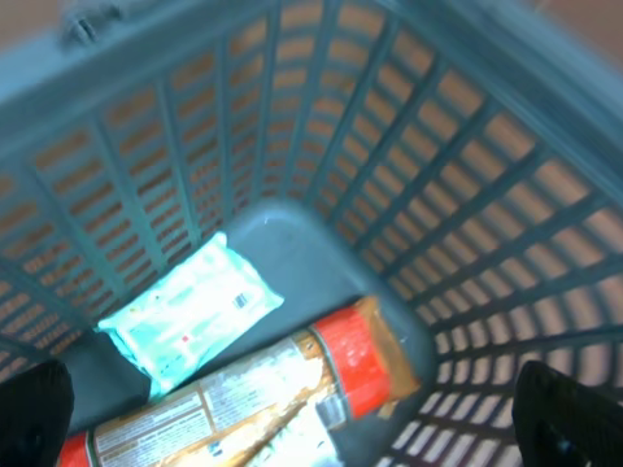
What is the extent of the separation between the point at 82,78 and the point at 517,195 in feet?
0.736

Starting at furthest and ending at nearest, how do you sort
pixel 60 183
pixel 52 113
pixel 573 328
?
pixel 573 328 > pixel 60 183 > pixel 52 113

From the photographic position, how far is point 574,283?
0.249m

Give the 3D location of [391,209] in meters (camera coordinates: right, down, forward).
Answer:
(0.061, -0.018, 0.328)

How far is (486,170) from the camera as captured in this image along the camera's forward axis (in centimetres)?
24.7

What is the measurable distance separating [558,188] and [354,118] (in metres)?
0.132

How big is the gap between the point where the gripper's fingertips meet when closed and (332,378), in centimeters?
24.8

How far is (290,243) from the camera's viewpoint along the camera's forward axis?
1.316 ft

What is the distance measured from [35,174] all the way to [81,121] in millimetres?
31

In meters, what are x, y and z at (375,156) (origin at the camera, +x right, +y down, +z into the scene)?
(0.045, -0.055, 0.303)

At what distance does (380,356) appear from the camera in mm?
351

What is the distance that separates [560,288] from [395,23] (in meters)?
0.181

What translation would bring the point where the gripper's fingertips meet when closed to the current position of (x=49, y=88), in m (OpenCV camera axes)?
(-0.090, -0.088, 0.055)

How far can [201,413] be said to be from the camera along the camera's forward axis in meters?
0.297

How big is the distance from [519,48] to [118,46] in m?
0.175

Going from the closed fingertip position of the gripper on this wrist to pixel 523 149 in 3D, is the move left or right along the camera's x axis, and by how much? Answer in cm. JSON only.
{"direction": "right", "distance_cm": 11.6}

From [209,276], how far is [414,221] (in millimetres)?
173

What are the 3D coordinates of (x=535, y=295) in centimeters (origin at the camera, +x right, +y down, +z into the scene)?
(14.2, 3.9, 27.5)

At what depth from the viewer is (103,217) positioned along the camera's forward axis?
23.4 centimetres

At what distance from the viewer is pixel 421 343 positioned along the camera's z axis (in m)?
0.389

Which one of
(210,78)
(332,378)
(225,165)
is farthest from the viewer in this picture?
(332,378)

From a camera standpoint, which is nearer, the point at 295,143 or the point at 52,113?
the point at 52,113

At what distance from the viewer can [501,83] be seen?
0.211 metres

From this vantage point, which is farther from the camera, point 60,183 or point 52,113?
point 60,183

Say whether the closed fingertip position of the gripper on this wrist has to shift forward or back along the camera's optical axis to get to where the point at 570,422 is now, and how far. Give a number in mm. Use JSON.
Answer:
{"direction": "back", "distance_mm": 23}

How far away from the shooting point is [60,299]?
26.0 centimetres

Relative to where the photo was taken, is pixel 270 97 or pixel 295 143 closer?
pixel 270 97
